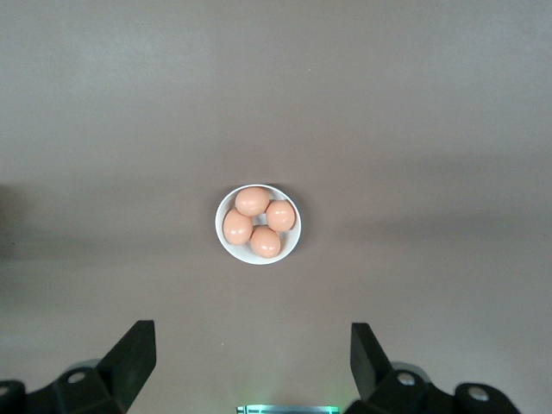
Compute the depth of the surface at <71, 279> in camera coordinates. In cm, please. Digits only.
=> 56.6
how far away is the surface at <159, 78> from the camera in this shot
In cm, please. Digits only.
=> 45.0
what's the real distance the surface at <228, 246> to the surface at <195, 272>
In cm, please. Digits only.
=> 10.6
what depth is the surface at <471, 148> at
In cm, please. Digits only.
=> 45.6
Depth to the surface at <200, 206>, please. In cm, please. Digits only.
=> 50.8
